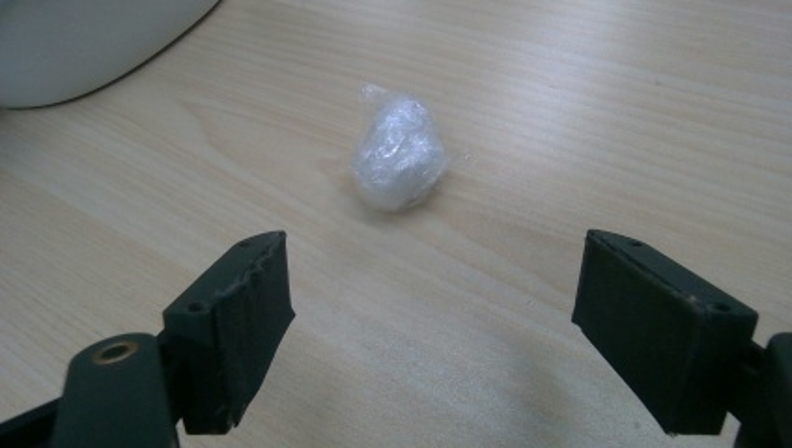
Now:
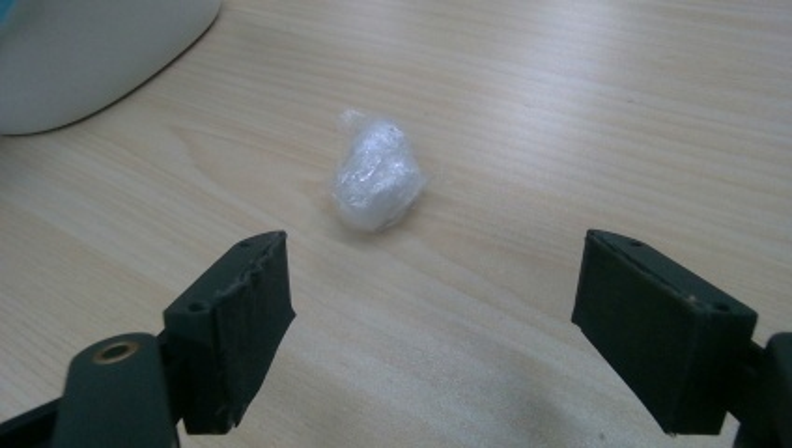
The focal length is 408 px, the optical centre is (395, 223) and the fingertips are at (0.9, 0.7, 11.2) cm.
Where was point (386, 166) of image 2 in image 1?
[410, 143]
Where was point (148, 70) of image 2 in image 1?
[157, 43]
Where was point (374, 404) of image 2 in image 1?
[398, 388]
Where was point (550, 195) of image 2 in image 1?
[576, 177]
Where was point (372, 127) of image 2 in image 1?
[394, 103]
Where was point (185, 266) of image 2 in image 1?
[200, 243]
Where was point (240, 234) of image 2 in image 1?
[254, 213]
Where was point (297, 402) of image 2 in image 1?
[319, 384]
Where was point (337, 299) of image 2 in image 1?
[357, 280]
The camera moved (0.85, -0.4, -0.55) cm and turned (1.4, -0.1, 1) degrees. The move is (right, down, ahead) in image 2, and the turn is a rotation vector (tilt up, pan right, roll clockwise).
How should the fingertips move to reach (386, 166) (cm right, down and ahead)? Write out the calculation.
In image 1: (410, 143)
Lens distortion: small
Corrected for the turn = (410, 143) rotated by (-1.4, 0.1, -1) degrees = (409, 153)
Disparity in x = 409 - 386 = 23 px
Pixels from centre = 409 - 395 = 14 px
Depth = (focal length * move right - pixels from centre * move ahead) / disparity = (408 * 0.85 - 14 * (-0.55)) / 23 = (346.8 - (-7.7)) / 23 = 354.5 / 23 = 15.4 cm
Right of the camera = (x - centre x) * depth / focal length = (386 - 395) * 15.4 / 408 = -0.3 cm
Down from the camera = (y - centre y) * depth / focal length = (166 - 223) * 15.4 / 408 = -2.2 cm
From the fingertips = (right, down, depth) - fingertips = (-0.3, -2.2, 15.4) - (0.9, 0.7, 11.2) = (-1.2, -2.9, 4.2) cm
Would closing now pinch that exact spot? no
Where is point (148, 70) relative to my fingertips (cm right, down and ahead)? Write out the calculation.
In image 1: (157, 43)
Lens distortion: small
Corrected for the turn = (157, 43) rotated by (-1.4, 0.1, -1) degrees = (157, 59)
Disparity in y = 59 - 70 = -11 px
Pixels from centre = 59 - 223 = -164 px
Depth = (focal length * move down - pixels from centre * move ahead) / disparity = (408 * (-0.4) - (-164) * (-0.55)) / (-11) = (-163.2 - 90.2) / (-11) = -253.4 / (-11) = 23.0 cm
Right of the camera ≈ -14.1 cm
Down from the camera ≈ -8.8 cm
From the fingertips = (right, down, depth) - fingertips = (-14.1, -8.8, 23.0) - (0.9, 0.7, 11.2) = (-15.0, -9.5, 11.8) cm
Would closing now pinch that exact spot? no
